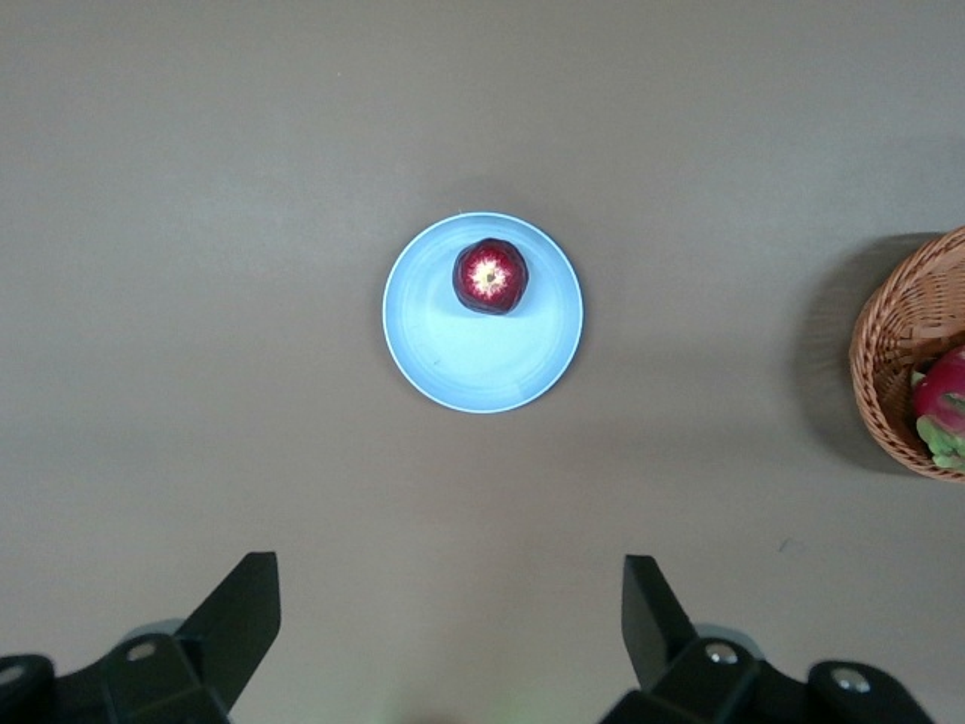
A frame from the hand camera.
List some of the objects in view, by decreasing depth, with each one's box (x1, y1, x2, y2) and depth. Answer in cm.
1. blue plate: [383, 213, 584, 413]; 60.9 cm
2. brown wicker basket: [850, 226, 965, 483]; 57.2 cm
3. dark red apple: [452, 238, 529, 315]; 51.5 cm

